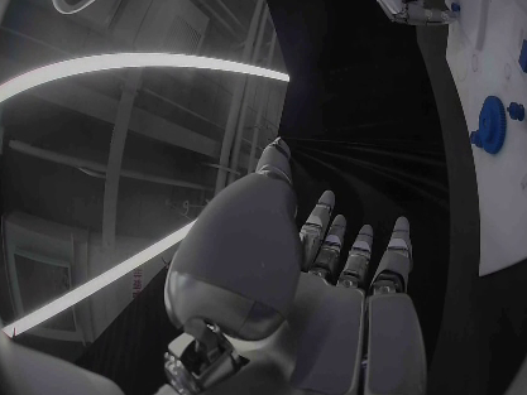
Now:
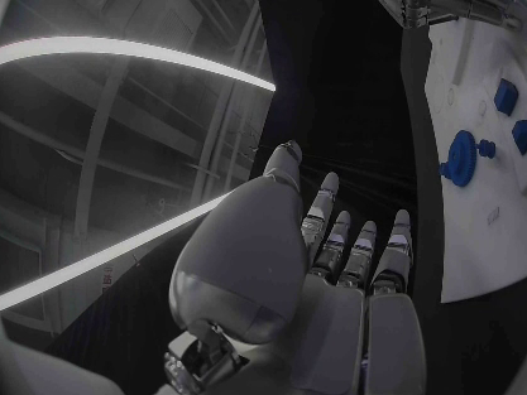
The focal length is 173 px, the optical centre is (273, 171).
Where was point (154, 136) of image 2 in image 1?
[173, 142]
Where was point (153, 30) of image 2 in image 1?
[162, 39]
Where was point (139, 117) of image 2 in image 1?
[157, 125]
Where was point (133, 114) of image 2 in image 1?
[150, 123]
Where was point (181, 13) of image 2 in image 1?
[187, 17]
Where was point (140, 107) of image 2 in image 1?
[157, 115]
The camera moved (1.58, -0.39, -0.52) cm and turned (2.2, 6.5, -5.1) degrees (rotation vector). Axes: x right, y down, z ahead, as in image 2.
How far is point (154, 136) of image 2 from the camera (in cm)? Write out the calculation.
Same point in image 1: (173, 142)
Lens distortion: too large to triangulate
Depth ≈ 168.2 cm
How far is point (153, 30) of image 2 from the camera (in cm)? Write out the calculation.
Same point in image 1: (162, 39)
Lens distortion: too large to triangulate
Depth ≈ 141.5 cm
